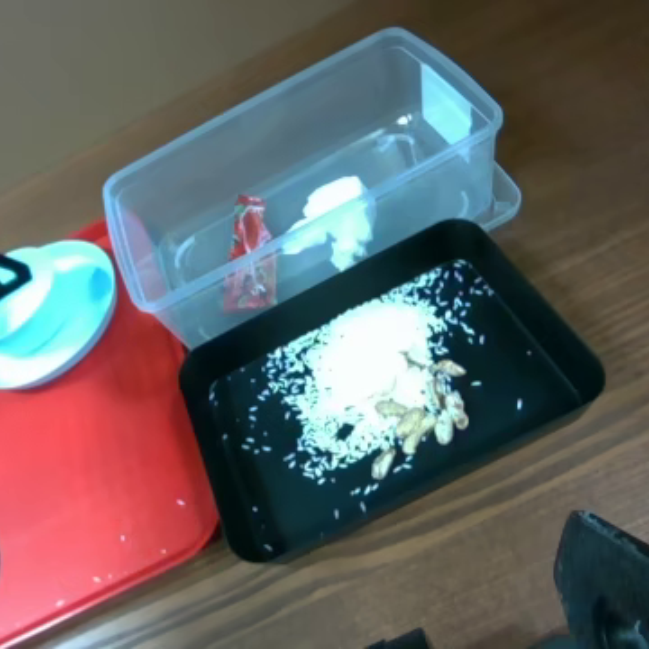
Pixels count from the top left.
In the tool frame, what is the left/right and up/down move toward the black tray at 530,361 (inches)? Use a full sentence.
The in-plane displacement from the gripper axis to the black tray at 530,361 amounts to 7.2 in right and 5.1 in down.

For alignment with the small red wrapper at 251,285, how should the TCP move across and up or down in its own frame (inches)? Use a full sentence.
The alignment correction needed for the small red wrapper at 251,285 in the gripper's frame is 0.9 in left and 3.7 in down.

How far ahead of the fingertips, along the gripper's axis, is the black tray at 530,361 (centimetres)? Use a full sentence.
To be level with the black tray at 530,361, the gripper must still advance 30.1 cm.

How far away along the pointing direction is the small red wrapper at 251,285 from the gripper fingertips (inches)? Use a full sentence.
In the pointing direction, the distance still to close between the jaws and the small red wrapper at 251,285 is 14.1 in.

